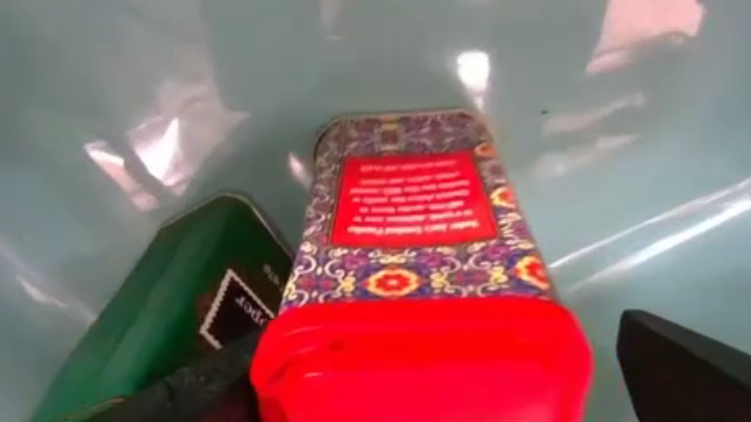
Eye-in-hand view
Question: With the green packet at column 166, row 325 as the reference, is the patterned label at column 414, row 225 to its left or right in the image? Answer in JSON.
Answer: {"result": "right"}

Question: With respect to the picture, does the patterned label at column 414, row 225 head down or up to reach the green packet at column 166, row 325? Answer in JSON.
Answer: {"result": "down"}

